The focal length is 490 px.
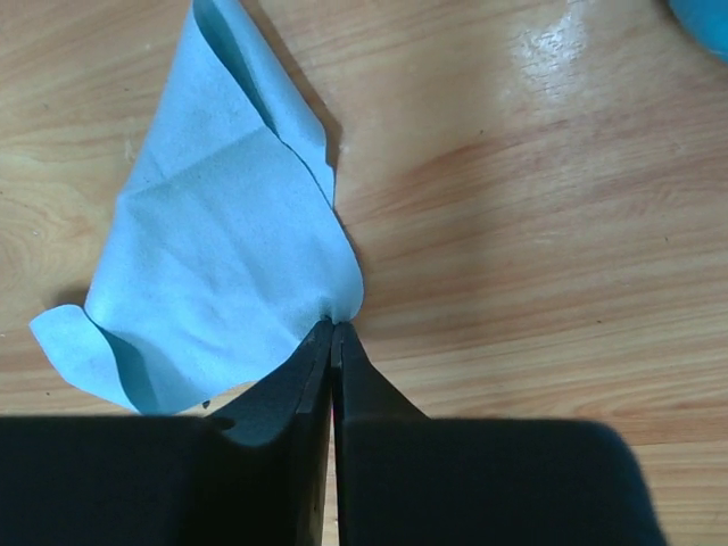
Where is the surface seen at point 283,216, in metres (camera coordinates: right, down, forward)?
(-0.022, -0.015, 0.131)

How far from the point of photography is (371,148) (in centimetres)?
12.2

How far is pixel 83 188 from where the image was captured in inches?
5.57

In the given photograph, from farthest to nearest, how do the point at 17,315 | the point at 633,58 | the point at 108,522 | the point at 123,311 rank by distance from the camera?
1. the point at 17,315
2. the point at 123,311
3. the point at 633,58
4. the point at 108,522

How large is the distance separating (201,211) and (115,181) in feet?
0.097

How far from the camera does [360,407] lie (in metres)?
0.082

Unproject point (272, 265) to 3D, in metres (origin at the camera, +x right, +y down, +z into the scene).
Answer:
(-0.026, -0.002, 0.138)

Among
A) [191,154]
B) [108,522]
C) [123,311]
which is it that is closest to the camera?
[108,522]

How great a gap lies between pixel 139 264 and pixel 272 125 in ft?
0.197

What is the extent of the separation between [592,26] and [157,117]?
10.2 centimetres

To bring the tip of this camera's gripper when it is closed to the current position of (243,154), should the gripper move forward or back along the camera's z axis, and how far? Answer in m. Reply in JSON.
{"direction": "back", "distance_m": 0.026}

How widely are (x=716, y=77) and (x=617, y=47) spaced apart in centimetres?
2.1

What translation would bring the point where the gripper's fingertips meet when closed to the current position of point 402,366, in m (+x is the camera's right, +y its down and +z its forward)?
(0.021, 0.011, 0.009)

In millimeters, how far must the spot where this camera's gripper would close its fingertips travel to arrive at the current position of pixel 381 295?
19

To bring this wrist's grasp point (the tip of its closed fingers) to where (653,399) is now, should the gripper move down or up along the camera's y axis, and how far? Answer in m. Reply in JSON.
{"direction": "down", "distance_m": 0.020}

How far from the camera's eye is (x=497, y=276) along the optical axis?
13.5cm

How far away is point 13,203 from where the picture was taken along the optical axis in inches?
5.85

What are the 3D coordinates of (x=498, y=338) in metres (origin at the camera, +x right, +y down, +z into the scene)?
(0.040, 0.019, 0.146)

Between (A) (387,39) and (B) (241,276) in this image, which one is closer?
(A) (387,39)

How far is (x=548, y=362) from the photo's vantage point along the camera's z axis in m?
0.147

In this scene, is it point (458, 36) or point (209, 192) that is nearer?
point (458, 36)

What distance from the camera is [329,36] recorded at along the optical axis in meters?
0.110

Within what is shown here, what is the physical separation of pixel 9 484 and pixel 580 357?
0.471 feet

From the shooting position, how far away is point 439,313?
0.474ft

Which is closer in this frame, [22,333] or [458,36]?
[458,36]

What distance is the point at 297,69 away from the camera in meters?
0.115

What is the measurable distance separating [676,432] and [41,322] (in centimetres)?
20.7
